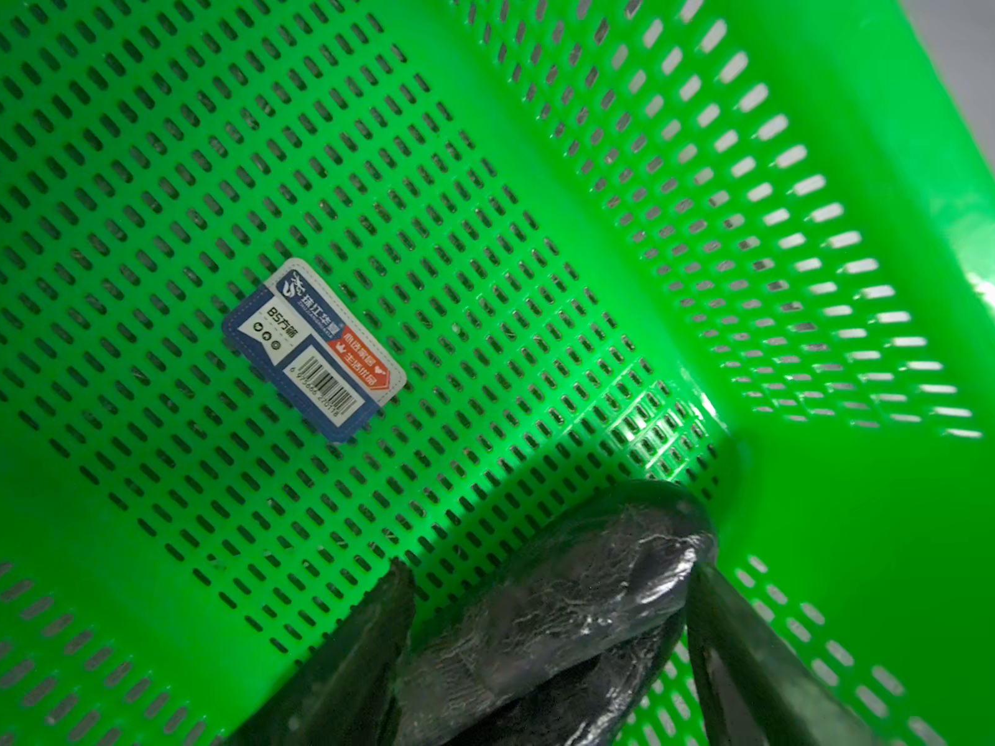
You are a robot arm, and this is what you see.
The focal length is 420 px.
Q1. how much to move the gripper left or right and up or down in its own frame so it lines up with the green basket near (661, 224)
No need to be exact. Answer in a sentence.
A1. Move the gripper 4cm right and 6cm up.

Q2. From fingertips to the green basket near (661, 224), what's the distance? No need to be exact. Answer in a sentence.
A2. The gap is 11cm.

